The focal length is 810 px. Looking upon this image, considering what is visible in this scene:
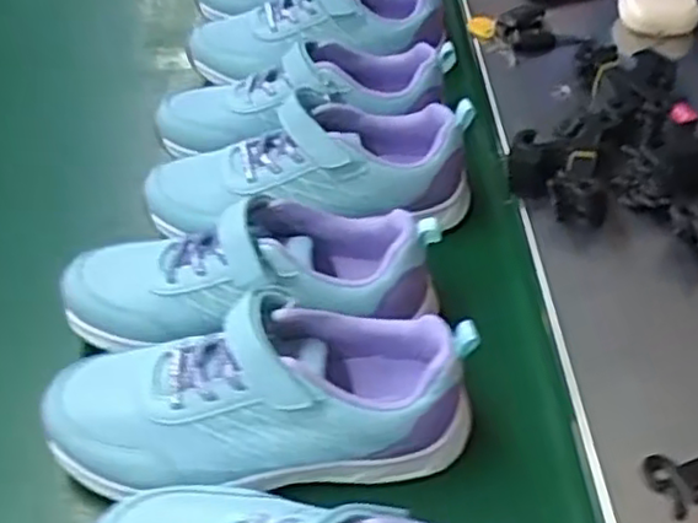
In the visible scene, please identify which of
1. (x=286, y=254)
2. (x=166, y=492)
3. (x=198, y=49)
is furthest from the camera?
(x=198, y=49)

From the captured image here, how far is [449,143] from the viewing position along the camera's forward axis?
23.12 inches

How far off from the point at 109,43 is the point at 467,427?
61.0 cm

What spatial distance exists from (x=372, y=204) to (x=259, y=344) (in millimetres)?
186

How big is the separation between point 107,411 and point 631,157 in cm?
39.5

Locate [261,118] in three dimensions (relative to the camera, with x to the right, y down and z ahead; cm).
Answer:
(-6.9, -11.3, 65.1)

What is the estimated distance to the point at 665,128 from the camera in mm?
620

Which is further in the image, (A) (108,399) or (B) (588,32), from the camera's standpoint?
(B) (588,32)

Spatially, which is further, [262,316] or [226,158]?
[226,158]

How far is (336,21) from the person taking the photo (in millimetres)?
744

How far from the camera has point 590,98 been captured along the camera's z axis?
0.691 metres

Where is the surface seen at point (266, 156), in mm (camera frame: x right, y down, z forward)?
(-59, -75, 589)

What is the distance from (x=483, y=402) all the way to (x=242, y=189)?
0.228m

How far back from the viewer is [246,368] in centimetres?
43.6

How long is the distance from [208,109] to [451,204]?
21.7cm

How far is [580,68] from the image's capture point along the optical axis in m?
0.697

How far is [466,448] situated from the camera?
472mm

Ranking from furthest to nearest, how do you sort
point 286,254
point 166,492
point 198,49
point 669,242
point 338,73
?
1. point 198,49
2. point 338,73
3. point 669,242
4. point 286,254
5. point 166,492

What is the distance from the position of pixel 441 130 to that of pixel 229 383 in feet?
0.825

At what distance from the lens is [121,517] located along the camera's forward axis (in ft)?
1.338

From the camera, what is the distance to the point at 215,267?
0.501 m

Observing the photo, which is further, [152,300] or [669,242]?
[669,242]

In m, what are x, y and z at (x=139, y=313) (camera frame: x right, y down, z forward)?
(-0.130, 0.033, 0.517)
